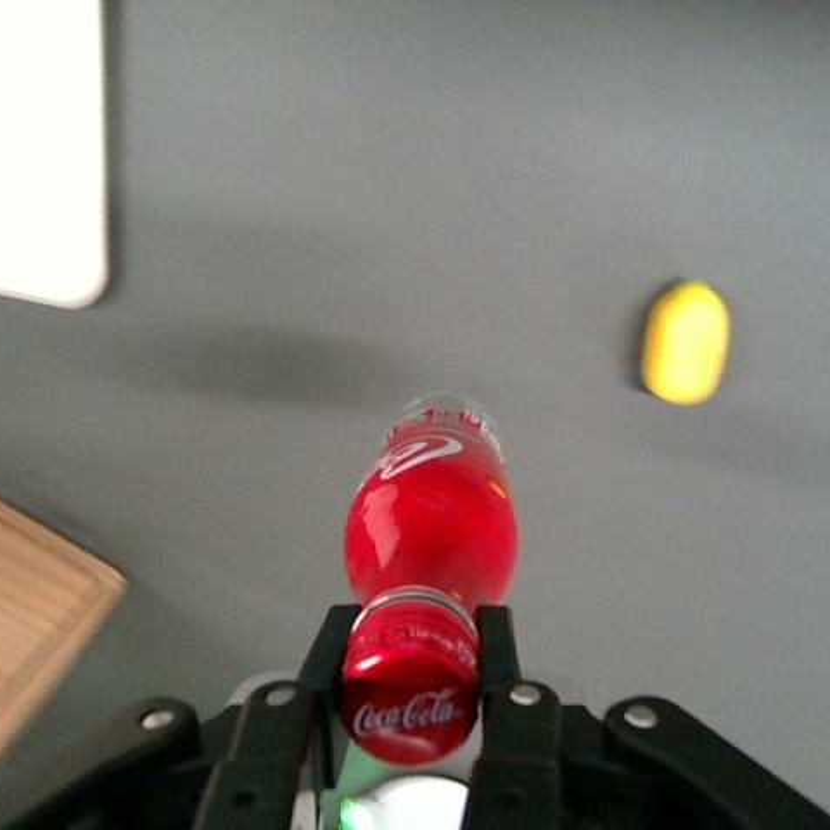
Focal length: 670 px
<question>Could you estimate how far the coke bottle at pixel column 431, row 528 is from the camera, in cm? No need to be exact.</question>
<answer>Approximately 17 cm.</answer>
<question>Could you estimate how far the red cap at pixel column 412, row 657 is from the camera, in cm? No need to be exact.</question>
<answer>Approximately 12 cm.</answer>
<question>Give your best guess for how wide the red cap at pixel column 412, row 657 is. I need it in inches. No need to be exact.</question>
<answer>Around 1 in across.</answer>
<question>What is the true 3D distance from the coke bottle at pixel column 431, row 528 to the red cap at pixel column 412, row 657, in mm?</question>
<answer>It's about 52 mm.</answer>
